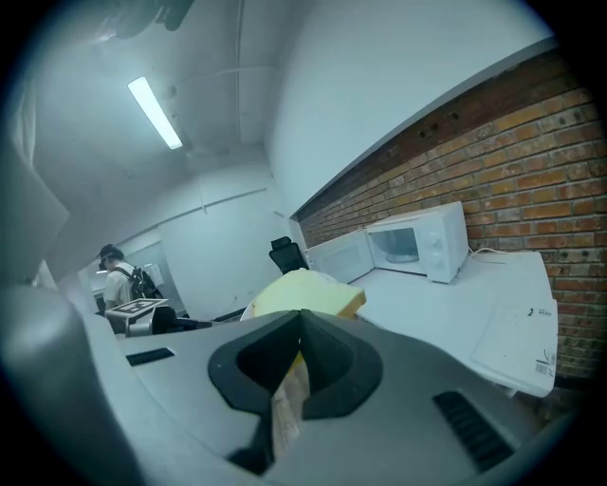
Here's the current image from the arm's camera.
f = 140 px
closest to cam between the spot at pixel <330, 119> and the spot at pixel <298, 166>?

The spot at pixel <330, 119>.

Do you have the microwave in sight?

Yes.

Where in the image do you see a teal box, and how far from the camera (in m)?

Not visible.

